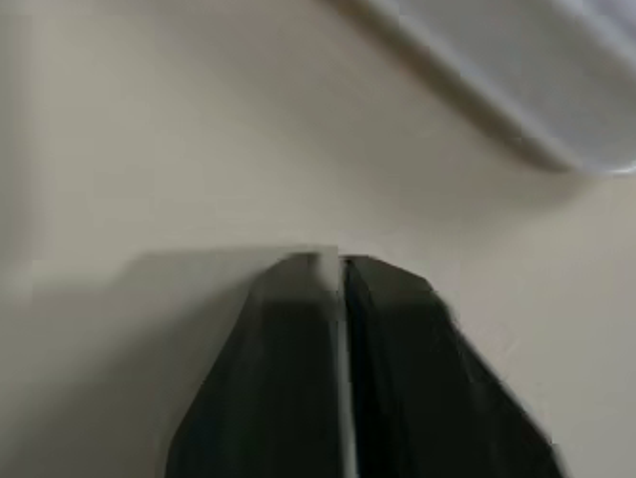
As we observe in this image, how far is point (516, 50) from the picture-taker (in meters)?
0.102

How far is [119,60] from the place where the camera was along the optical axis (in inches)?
3.84

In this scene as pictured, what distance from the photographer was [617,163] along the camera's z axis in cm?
11.7

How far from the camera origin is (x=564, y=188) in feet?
0.421

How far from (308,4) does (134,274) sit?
0.161 feet

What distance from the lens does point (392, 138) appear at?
116 millimetres

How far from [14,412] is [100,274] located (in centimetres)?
1.9

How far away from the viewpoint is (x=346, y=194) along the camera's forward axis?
11.0cm

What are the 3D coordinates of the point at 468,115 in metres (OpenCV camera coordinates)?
(0.024, -0.020, 0.123)

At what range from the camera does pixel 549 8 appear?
92 millimetres

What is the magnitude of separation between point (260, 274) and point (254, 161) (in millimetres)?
19

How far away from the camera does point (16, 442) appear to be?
3.25 inches

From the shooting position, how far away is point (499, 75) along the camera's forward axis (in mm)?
109

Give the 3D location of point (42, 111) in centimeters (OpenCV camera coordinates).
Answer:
(-3.4, -1.6, 9.2)

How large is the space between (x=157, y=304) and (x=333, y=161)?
3.4cm

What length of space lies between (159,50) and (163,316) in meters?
0.036

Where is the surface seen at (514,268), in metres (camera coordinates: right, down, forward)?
(0.031, 0.005, 0.121)
